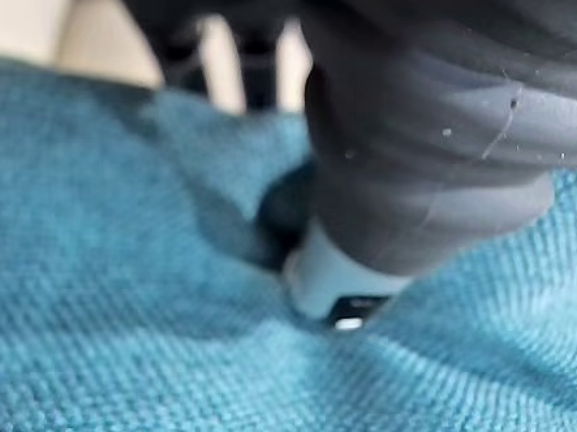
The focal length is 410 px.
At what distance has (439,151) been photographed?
6.0 cm

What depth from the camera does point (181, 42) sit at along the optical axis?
0.363ft

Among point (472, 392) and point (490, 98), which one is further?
point (472, 392)

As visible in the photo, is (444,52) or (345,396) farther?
(345,396)

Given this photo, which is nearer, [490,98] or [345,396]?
[490,98]

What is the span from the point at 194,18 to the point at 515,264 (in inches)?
3.63

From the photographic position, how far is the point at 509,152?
0.193ft

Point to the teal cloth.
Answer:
(85, 367)

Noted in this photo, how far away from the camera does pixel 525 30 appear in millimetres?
50

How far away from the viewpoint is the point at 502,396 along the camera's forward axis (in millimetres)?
82

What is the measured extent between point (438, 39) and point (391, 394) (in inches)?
2.53

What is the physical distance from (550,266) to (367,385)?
44 millimetres

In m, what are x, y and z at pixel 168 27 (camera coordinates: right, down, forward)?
(-0.029, -0.046, 0.102)

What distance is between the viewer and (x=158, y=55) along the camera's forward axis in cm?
11.6

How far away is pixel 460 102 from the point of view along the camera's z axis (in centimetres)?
5.6

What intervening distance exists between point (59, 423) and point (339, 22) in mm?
78

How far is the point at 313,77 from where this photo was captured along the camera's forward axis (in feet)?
0.23

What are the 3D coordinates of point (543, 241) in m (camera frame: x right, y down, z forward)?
(0.052, 0.005, 0.080)
